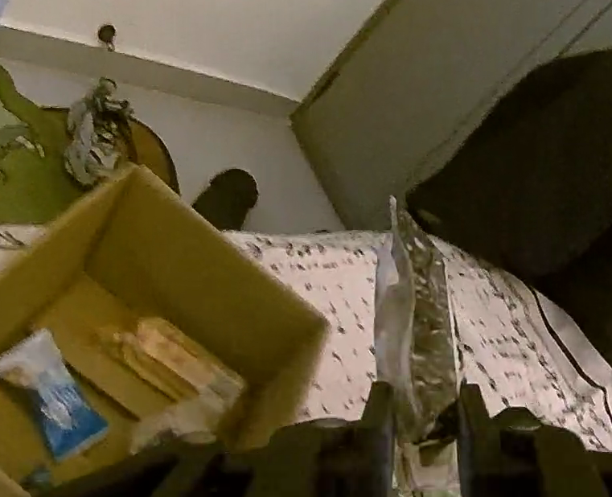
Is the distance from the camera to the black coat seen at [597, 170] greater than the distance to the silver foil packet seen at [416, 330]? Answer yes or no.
yes
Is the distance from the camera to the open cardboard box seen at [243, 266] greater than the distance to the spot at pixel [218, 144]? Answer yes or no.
no
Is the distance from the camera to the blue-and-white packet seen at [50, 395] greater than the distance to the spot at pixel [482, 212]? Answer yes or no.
no
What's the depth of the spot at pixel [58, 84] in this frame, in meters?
1.180 m
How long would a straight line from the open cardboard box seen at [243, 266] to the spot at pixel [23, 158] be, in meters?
0.833 m
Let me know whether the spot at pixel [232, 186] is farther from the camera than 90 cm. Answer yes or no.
yes
